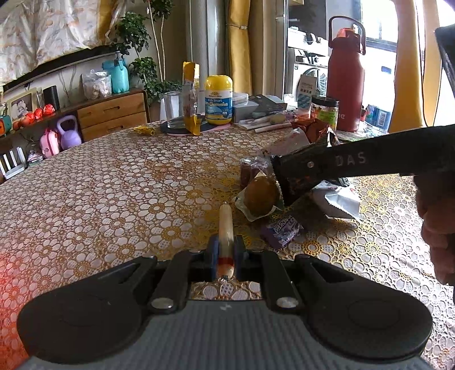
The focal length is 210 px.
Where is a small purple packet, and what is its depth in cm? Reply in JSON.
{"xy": [281, 231], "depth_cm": 18.0}
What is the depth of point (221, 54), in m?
1.336
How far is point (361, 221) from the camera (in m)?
0.197
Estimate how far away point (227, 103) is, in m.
0.425
